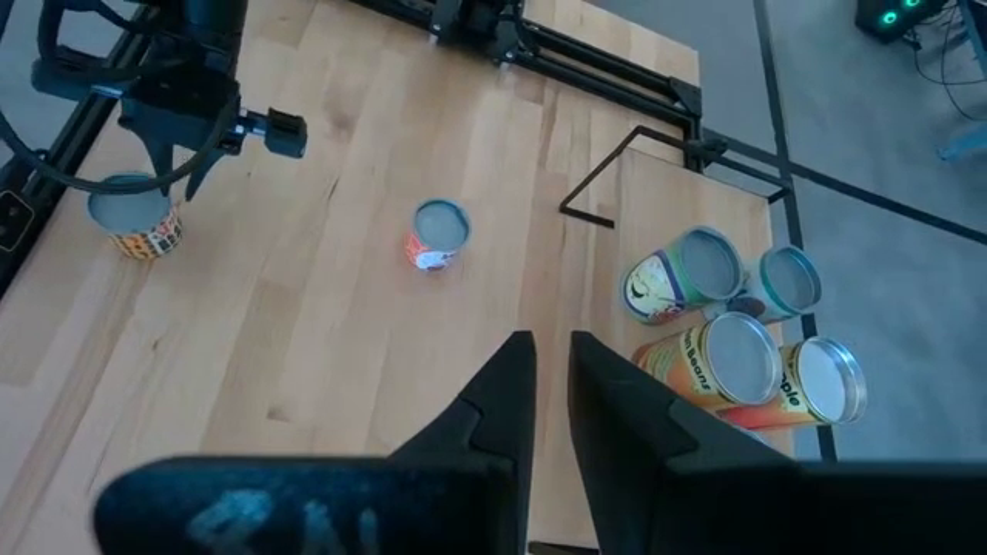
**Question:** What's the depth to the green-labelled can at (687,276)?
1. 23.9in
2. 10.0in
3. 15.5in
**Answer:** 3

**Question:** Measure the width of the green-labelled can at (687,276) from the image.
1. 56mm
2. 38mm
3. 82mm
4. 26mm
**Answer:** 1

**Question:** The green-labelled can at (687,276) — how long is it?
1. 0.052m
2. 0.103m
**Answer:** 2

